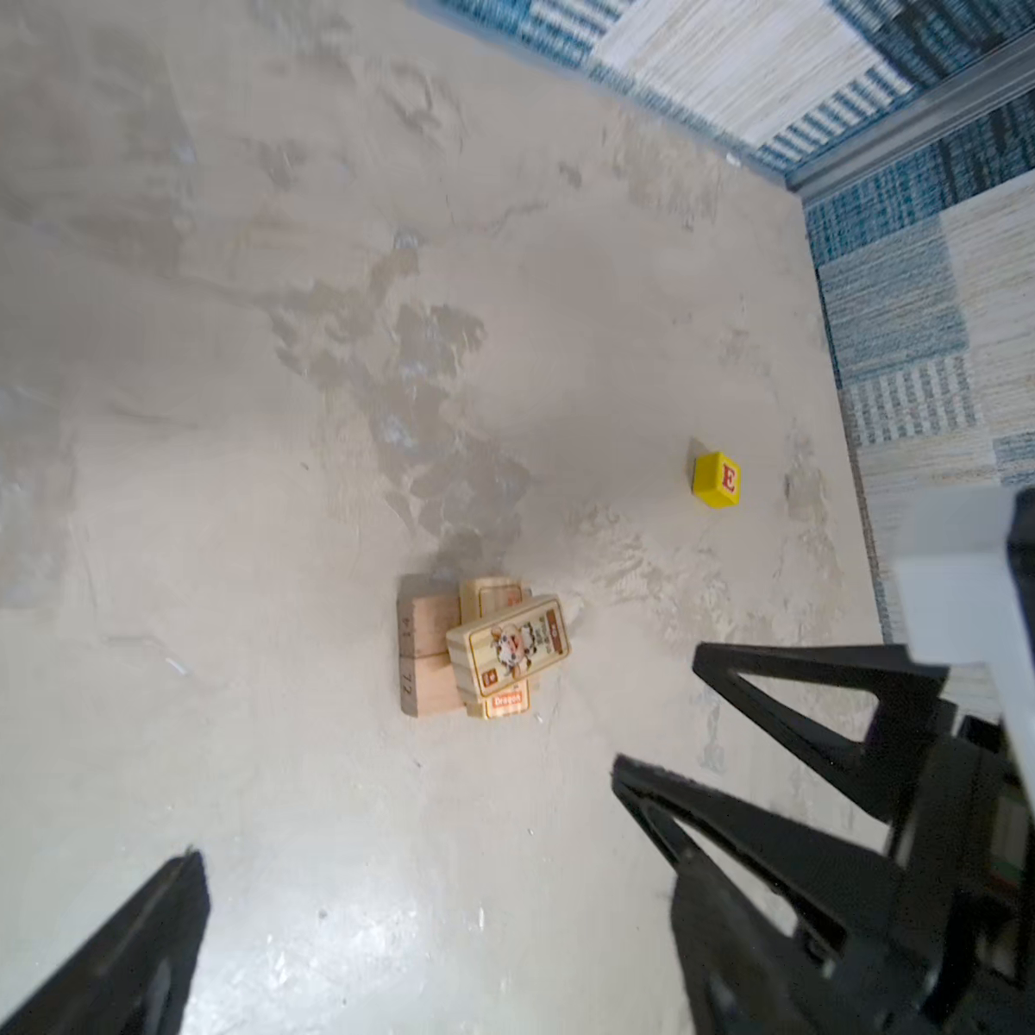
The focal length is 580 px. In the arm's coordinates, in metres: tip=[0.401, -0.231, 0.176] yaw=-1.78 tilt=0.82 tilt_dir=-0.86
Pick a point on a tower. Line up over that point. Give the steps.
Tower: at (487, 658)
Spot straight below the gripper: (209, 696)
Gap right in the picture: about 0.105 m
Gap up in the picture: about 0.011 m
Picture right, in the arm's axes = (cos(yaw), sin(yaw)) = (cos(-1.78), sin(-1.78)) = (-0.208, -0.978)
Picture up, in the arm's axes = (-sin(yaw), cos(yaw)) = (0.978, -0.208)
Move = gap right * picture right + gap up * picture up = 0.105 * (-0.208, -0.978) + 0.011 * (0.978, -0.208) = (-0.011, -0.105) m
Target = tip + move = (0.401, -0.231) + (-0.011, -0.105) = (0.390, -0.336) m
Length of the move = sqrt((-0.011)^2 + (-0.105)^2) = 0.106 m
Lined up before the move (within 0.02 m)? 0.106 >= 0.02, so no
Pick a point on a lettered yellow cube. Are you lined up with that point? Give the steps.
Lettered yellow cube: at (716, 479)
Spot straight below the gripper: (209, 696)
Gap right in the picture: about 0.337 m
Gap up in the picture: about 0.112 m
Picture right, in the arm's axes = (cos(yaw), sin(yaw)) = (cos(-1.78), sin(-1.78)) = (-0.208, -0.978)
Picture up, in the arm's axes = (-sin(yaw), cos(yaw)) = (0.978, -0.208)
Move = gap right * picture right + gap up * picture up = 0.337 * (-0.208, -0.978) + 0.112 * (0.978, -0.208) = (0.039, -0.353) m
Target = tip + move = (0.401, -0.231) + (0.039, -0.353) = (0.440, -0.584) m
Length of the move = sqrt(0.039^2 + (-0.353)^2) = 0.355 m
Lined up (within 0.02 m)? 0.355 >= 0.02, so no
